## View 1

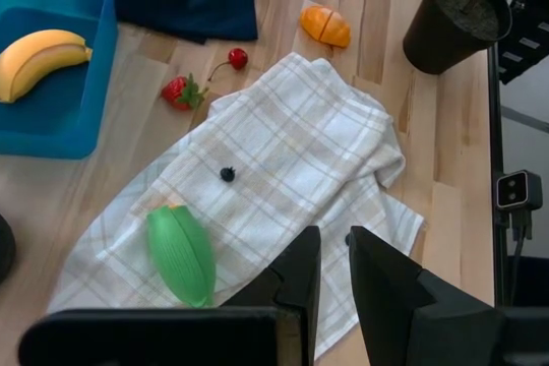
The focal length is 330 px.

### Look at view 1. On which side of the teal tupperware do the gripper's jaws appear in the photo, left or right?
Right

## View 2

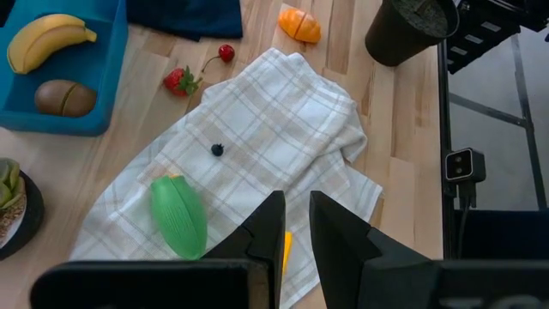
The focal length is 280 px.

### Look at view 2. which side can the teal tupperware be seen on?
Left

